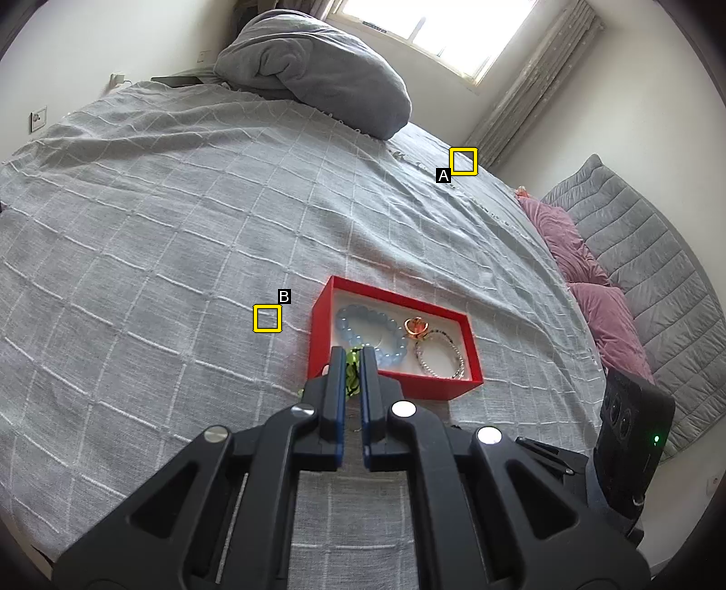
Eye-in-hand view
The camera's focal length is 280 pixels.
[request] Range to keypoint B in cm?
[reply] 26.6cm
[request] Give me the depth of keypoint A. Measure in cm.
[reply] 125.8cm
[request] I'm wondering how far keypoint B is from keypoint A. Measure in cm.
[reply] 136.6cm
